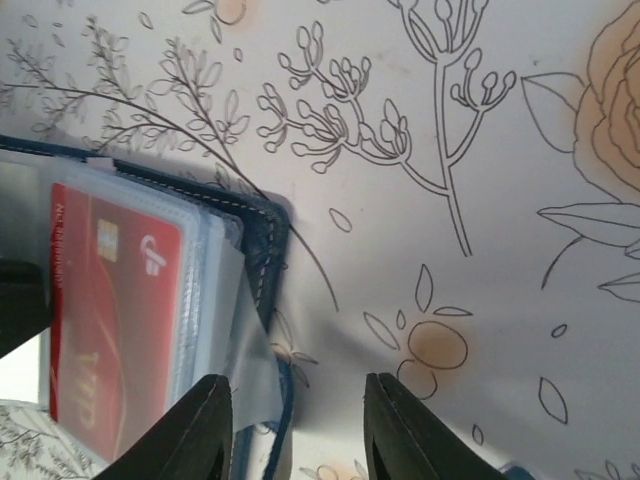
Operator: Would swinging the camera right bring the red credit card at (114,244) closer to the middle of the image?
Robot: no
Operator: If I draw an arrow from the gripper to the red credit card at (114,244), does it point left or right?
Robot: left
